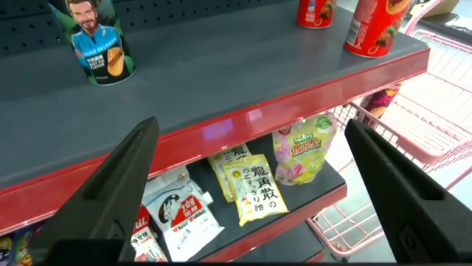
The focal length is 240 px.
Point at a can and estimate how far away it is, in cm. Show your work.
Pixel: (87, 19)
Edge pixels: (72, 47), (119, 23)
Size in the image = √((119 − 72)² + (47 − 23)²) = 53 px
Real size ≈ 6.3 cm
Distance from the camera = focal length × real size / size in the image = 240 × 6.3 / 53 = 28.5 cm
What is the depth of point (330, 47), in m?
0.378
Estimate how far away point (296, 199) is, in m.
0.658
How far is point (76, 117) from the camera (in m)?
0.278
